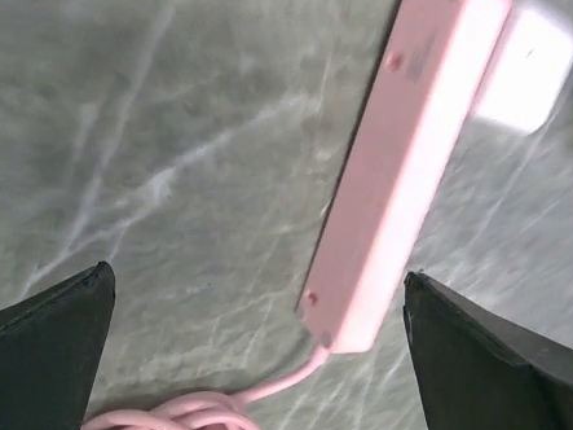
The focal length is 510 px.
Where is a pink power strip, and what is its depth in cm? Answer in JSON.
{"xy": [450, 17], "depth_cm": 22.3}
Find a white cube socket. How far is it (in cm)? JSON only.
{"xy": [540, 43], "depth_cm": 24.1}
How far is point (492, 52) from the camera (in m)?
0.234
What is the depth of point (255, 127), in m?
0.242
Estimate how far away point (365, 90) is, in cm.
27.0
